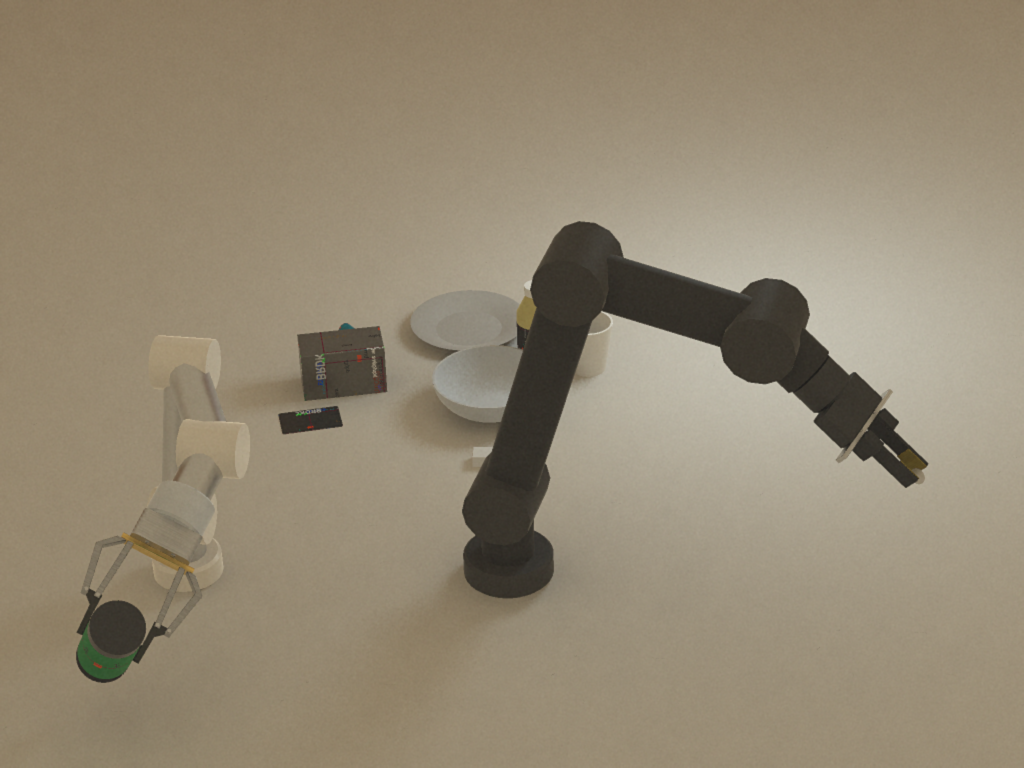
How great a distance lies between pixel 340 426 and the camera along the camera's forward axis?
10.505ft

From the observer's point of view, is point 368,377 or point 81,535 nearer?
point 81,535

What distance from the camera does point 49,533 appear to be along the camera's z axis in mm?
3006

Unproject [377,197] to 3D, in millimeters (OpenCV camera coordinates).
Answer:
(-223, -309, 3777)

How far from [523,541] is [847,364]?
0.69 meters

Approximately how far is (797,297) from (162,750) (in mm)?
906

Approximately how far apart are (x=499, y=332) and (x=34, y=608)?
864 mm

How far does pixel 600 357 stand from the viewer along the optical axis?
3280mm

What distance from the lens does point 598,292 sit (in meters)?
2.59

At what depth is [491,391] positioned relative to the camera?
3.26 metres

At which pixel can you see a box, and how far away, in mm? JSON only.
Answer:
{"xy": [342, 363], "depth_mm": 3237}

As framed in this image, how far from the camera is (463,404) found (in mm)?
3149

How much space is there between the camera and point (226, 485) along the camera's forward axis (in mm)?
3089

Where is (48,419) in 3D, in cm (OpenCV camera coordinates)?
(-65.9, 5.0, 323.7)

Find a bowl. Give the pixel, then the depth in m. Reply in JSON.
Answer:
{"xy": [477, 381], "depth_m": 3.274}

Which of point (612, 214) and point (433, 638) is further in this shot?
point (612, 214)

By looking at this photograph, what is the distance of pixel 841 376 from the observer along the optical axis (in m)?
2.63

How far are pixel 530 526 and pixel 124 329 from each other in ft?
2.98

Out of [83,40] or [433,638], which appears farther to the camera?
[83,40]
